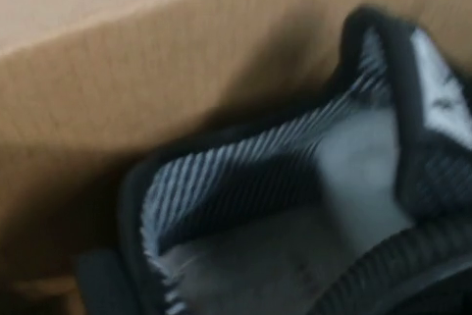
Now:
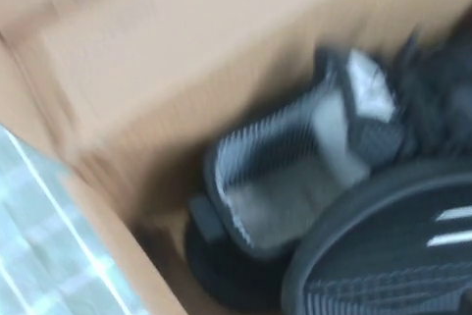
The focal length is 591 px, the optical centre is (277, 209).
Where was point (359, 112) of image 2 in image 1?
[429, 122]
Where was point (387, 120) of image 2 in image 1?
[471, 147]
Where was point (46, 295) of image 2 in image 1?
out of view
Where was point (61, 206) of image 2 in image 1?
out of view
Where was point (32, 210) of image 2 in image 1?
out of view
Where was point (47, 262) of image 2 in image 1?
out of view
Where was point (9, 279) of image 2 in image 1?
out of view
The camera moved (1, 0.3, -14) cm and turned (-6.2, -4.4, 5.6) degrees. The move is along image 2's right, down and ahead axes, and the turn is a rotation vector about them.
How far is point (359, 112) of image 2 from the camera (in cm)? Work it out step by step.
In image 1: (429, 122)
Lens distortion: small
Corrected for the turn = (429, 122) rotated by (6.2, 4.4, -5.6) degrees = (470, 35)
Parallax in x = 470 - 359 = 111 px
Pixels from centre = 470 - 277 = 193 px
Depth = (focal length * move right - pixels from centre * move ahead) / parallax = (591 * 1 - 193 * (-14)) / 111 = (591 - (-2702)) / 111 = 3293 / 111 = 29.7 cm
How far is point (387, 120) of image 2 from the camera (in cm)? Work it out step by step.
In image 1: (471, 147)
Lens distortion: small
Corrected for the turn = (471, 147) rotated by (6.2, 4.4, -5.6) degrees = (516, 57)
Parallax in x = 516 - 387 = 129 px
Pixels from centre = 516 - 277 = 239 px
Depth = (focal length * move right - pixels from centre * move ahead) / parallax = (591 * 1 - 239 * (-14)) / 129 = (591 - (-3346)) / 129 = 3937 / 129 = 30.5 cm
